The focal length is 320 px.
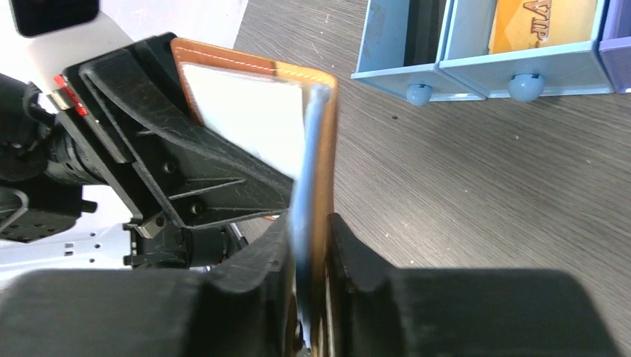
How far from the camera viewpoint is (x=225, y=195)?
0.181 metres

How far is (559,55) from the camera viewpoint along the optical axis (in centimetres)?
15.3

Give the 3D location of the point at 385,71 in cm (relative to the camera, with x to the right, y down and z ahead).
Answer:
(4.8, -7.7, 22.7)

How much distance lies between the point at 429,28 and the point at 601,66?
0.438 ft

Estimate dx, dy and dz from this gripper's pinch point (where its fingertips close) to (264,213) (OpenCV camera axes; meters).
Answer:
(-0.026, 0.002, 0.026)

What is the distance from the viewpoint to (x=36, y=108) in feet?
0.643

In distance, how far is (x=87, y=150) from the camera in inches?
6.52

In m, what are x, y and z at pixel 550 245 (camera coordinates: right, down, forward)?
(0.153, 0.043, 0.210)

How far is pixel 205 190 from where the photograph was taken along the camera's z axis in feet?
0.573

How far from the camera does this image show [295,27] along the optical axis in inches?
17.74

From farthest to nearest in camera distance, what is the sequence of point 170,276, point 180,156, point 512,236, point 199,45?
point 512,236 → point 180,156 → point 199,45 → point 170,276

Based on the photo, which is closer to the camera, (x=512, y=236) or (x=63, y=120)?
(x=63, y=120)

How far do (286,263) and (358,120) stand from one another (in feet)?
0.908

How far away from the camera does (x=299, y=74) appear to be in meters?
0.122

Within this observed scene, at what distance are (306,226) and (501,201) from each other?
7.62 inches

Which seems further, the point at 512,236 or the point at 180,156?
the point at 512,236

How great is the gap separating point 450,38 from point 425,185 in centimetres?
12.5

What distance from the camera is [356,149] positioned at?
0.345 m

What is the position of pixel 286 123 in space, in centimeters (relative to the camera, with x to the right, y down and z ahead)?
(-1.3, -2.4, 13.9)

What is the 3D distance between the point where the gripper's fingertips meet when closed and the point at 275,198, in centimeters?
2.7

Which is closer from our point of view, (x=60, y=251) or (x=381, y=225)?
(x=381, y=225)

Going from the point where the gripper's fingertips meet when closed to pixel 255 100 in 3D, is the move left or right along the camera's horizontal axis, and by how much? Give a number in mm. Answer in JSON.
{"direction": "left", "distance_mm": 23}

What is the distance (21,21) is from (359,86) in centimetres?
27.5

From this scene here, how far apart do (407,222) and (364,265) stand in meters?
0.222

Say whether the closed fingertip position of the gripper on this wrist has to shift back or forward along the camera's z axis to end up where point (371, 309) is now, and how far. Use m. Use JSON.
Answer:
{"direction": "back", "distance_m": 0.105}

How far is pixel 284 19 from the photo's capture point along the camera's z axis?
472mm

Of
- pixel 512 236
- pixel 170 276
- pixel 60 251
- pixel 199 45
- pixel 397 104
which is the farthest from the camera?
pixel 60 251
